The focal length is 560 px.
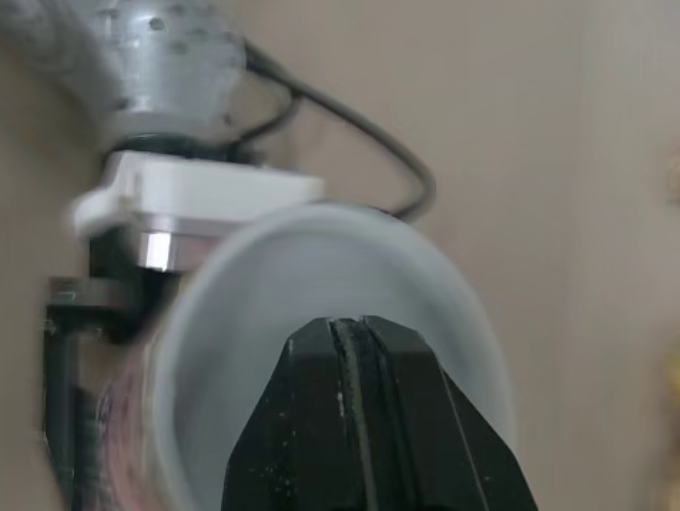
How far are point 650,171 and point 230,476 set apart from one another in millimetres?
469

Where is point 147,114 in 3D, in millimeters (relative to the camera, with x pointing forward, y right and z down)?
(198, -69, -50)

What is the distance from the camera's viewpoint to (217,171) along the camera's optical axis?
14.6 centimetres

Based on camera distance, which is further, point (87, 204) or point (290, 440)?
point (87, 204)

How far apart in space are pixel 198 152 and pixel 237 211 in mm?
71

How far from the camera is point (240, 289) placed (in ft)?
0.32

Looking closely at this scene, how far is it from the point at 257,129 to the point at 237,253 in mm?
196

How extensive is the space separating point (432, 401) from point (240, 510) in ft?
0.08

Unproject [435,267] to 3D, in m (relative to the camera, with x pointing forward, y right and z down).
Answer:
(0.112, 0.019, 0.003)

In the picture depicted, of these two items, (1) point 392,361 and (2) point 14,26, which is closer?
(1) point 392,361

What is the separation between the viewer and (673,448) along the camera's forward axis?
35.7cm

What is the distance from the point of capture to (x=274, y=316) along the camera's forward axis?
0.10m

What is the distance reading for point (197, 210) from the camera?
0.14 m

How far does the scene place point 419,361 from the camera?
0.247ft

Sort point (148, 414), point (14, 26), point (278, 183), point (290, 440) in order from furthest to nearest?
point (14, 26) → point (278, 183) → point (148, 414) → point (290, 440)

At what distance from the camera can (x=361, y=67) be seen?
33.3cm

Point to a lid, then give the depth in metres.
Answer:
(270,311), 0.103 metres

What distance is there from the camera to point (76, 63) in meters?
0.22
